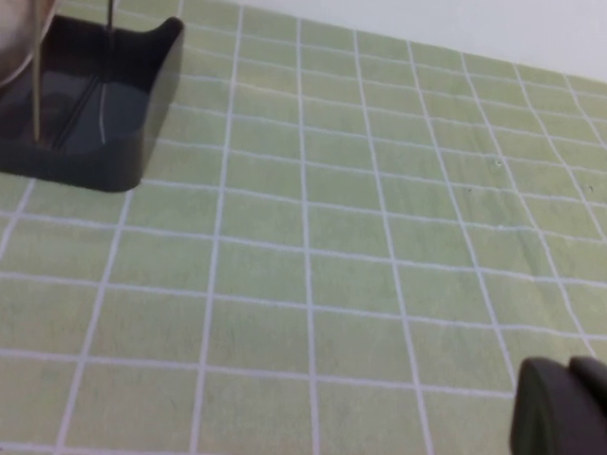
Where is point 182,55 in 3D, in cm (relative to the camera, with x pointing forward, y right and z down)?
(42.3, -7.9, -11.3)

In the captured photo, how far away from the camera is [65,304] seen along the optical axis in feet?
0.914

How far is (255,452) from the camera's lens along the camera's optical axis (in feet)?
0.812

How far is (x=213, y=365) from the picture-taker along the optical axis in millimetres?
271

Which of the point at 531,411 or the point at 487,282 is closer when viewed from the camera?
the point at 531,411

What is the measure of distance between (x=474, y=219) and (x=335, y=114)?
12.2cm

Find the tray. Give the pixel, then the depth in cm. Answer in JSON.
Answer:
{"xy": [100, 124], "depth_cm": 38.1}

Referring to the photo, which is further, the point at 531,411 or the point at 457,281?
the point at 457,281

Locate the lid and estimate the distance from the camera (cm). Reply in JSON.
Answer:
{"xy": [5, 18], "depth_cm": 36.0}

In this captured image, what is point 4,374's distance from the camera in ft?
0.817

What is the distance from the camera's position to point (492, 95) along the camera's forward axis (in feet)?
1.692

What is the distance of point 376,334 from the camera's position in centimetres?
30.5

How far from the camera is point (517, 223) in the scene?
1.303 ft

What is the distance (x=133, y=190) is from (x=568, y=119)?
356 millimetres

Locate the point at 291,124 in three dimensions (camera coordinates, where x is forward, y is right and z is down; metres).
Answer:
(0.421, -0.008, -0.068)

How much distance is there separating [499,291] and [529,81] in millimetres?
270

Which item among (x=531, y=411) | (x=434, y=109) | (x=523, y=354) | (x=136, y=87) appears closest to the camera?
(x=531, y=411)

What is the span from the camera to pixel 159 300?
291 mm

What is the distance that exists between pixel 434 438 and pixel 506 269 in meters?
0.127
